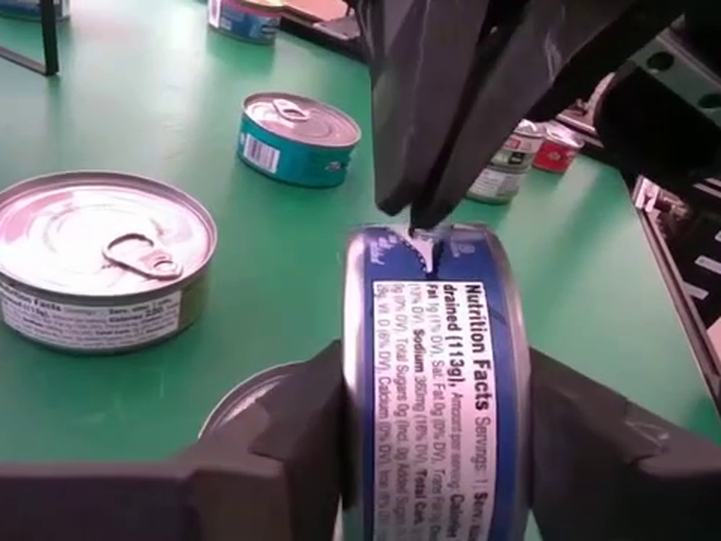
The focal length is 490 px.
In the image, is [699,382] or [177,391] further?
[699,382]

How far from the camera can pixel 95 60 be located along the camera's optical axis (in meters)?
0.403

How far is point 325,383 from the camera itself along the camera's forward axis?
8.1cm

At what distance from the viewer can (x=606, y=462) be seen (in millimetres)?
60

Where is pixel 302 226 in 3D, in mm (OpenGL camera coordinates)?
(-35, 27, -302)

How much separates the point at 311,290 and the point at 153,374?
0.090 meters

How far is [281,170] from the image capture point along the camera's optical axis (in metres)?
0.331

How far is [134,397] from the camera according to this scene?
0.183m

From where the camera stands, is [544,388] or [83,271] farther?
[83,271]

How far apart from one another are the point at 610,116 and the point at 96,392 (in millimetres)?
203

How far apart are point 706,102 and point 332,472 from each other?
0.464ft

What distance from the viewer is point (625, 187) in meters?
0.557

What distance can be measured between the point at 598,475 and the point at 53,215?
0.215 metres

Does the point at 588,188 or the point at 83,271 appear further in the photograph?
the point at 588,188

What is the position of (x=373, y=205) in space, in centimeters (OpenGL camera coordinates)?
(1.0, 4.6, -34.8)

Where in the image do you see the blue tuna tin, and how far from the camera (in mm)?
(434, 382), 82 mm

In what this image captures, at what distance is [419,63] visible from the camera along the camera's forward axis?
0.278ft

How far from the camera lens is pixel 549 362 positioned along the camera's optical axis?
90mm
